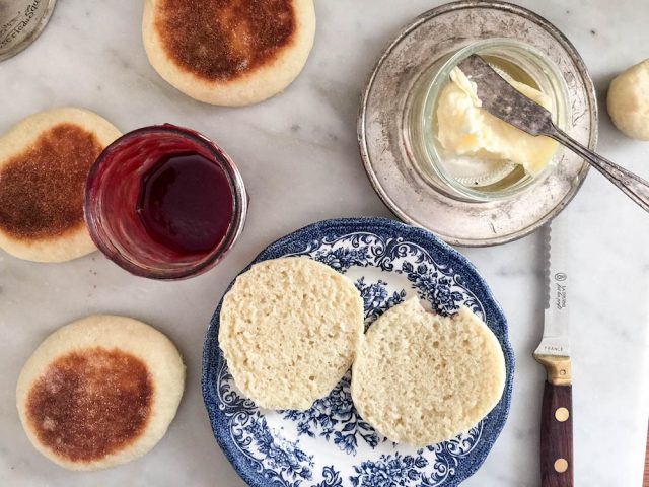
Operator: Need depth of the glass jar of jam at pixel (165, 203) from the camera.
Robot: The camera is 53.0 centimeters from the glass jar of jam at pixel (165, 203).
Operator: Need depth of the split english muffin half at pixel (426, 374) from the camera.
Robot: The camera is 54.3 centimeters from the split english muffin half at pixel (426, 374).
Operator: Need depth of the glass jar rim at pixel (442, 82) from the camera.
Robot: The camera is 51.6 centimeters from the glass jar rim at pixel (442, 82).
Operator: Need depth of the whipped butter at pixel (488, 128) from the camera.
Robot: The camera is 51.8 centimeters from the whipped butter at pixel (488, 128).
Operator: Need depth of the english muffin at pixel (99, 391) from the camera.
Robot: The camera is 56.6 centimeters from the english muffin at pixel (99, 391).
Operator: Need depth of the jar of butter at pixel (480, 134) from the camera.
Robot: The camera is 51.5 centimeters from the jar of butter at pixel (480, 134).
